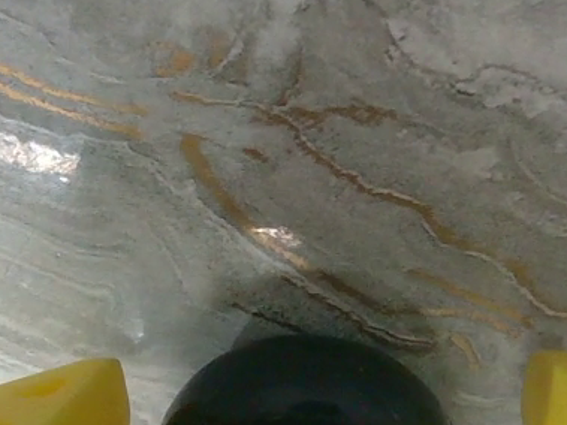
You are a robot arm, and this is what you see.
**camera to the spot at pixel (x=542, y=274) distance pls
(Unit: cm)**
8.9

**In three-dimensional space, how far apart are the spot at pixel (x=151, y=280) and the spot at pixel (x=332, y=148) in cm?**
3.7

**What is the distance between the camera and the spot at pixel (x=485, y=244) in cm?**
8.8

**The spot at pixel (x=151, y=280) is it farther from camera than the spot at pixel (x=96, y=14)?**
yes

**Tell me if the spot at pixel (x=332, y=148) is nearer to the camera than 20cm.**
yes

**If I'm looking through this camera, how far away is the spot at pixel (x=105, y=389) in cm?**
9.1

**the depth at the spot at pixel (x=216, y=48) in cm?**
7.8

